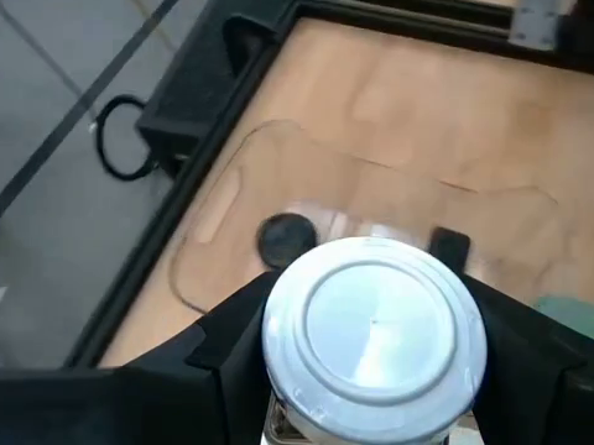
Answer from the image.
1. Say which is nearer to the lens: point <40, 282> or point <345, 283>.
point <345, 283>
